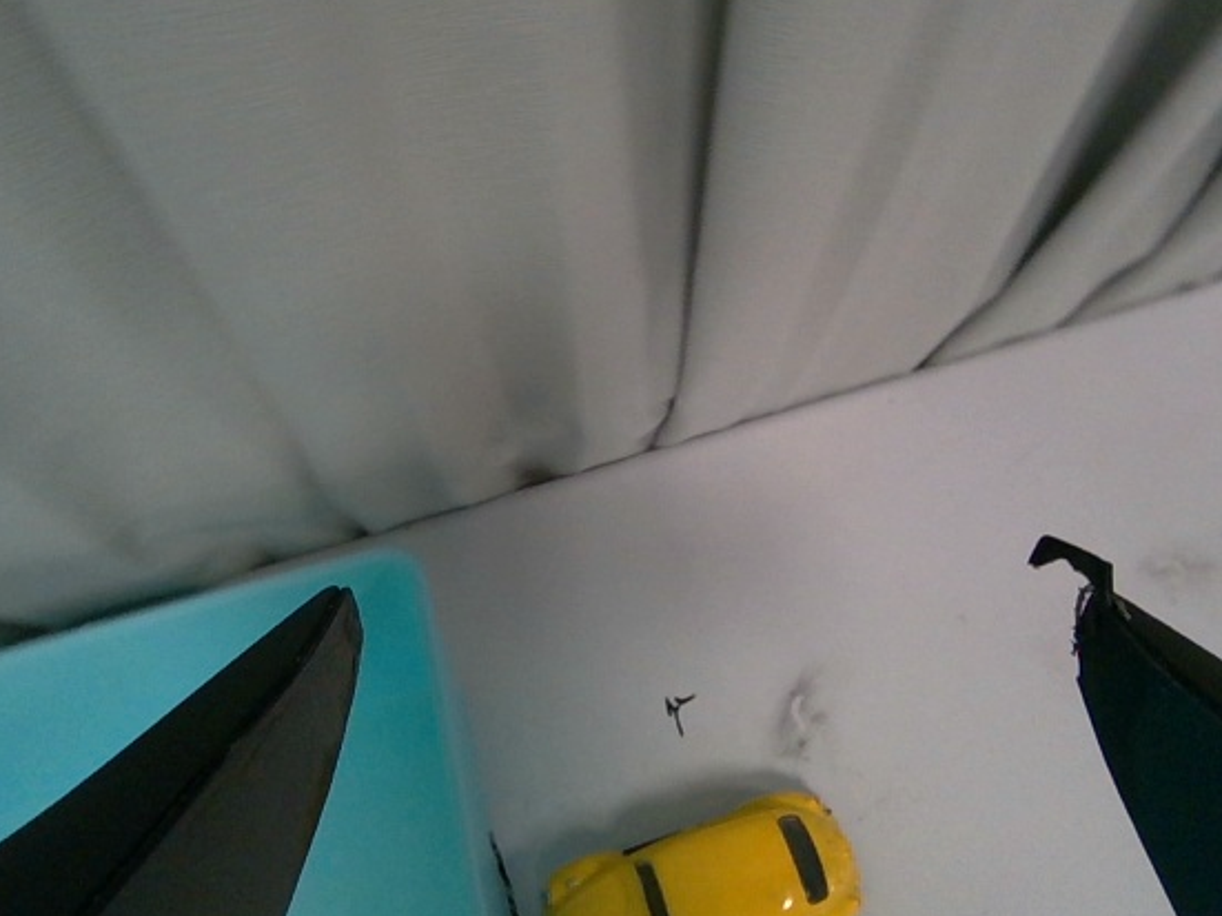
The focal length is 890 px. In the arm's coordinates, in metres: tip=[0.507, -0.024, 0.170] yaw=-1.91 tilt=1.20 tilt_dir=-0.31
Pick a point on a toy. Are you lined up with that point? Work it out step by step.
Toy: pixel (766, 866)
Going straight down, the gripper lands at: (678, 912)
Gap right in the image ~ 0.027 m
Gap up in the image ~ 0.013 m
Image right, in the arm's axes = (cos(yaw), sin(yaw)) = (cos(-1.91), sin(-1.91)) = (-0.333, -0.943)
Image up, in the arm's axes = (-sin(yaw), cos(yaw)) = (0.943, -0.333)
Move = gap right * image right + gap up * image up = 0.027 * (-0.333, -0.943) + 0.013 * (0.943, -0.333) = (0.003, -0.030) m
Target = tip + move = (0.507, -0.024) + (0.003, -0.030) = (0.510, -0.054) m
Length of the move = sqrt(0.003**2 + (-0.030)**2) = 0.030 m
Lined up (within 0.02 m)? 0.030 >= 0.02, so no
